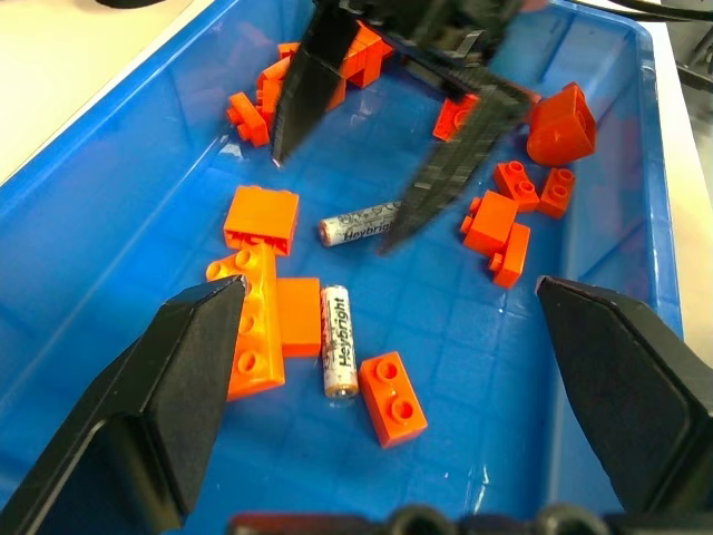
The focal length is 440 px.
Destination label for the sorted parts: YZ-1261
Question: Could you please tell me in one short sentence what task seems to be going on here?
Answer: Robotic grippers seem to be picking up or sorting small items in a tray.

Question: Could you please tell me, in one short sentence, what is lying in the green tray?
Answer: The tray is actually blue, and it holds orange toy bricks and batteries.

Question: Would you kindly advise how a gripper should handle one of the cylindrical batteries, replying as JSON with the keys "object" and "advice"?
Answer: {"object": "battery", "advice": "Grip it gently across the middle of its round side, avoid crushing or puncturing it, and keep metal from bridging its two ends."}

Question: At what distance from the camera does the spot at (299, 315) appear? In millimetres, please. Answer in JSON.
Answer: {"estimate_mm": 172}

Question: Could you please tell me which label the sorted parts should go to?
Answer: Label YZ-1261

